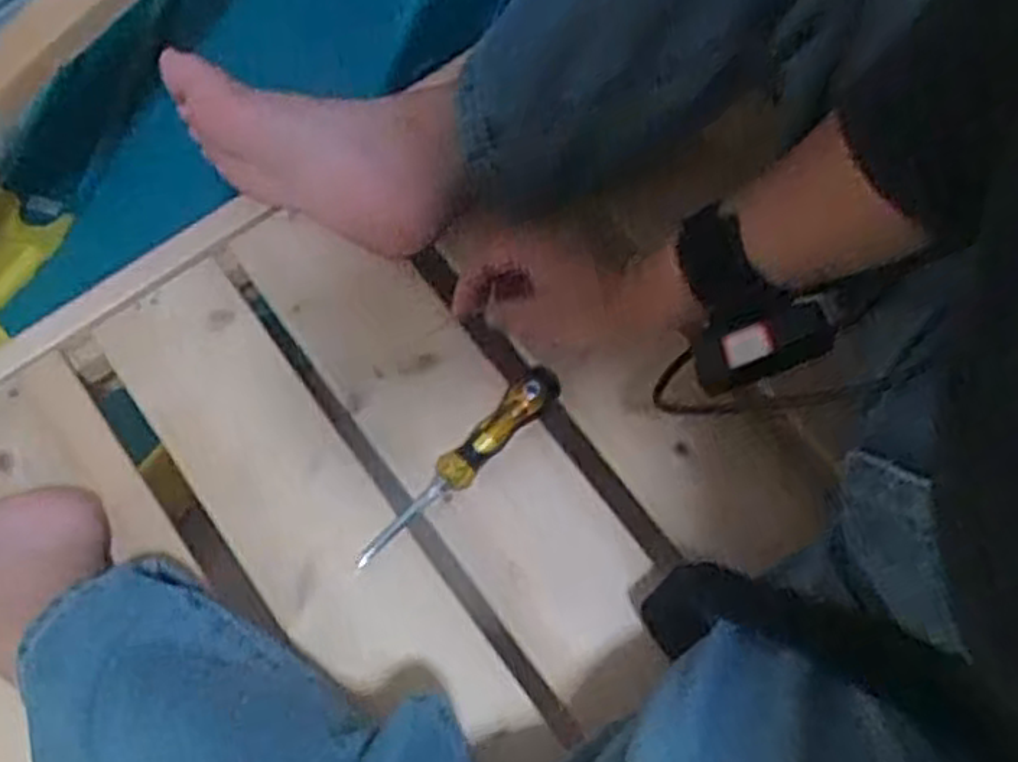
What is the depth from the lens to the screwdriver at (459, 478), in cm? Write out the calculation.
Opposite edges: (357, 570), (554, 373)
Real size across the line of sight: about 17.2 cm
Size in the image = sqrt((554 - 357)^2 + (570 - 373)^2) = 279 px
Focal length: about 960 px
Distance from the camera = focal length * real size / size in the image = 960 * 17.2 / 279 = 59.2 cm
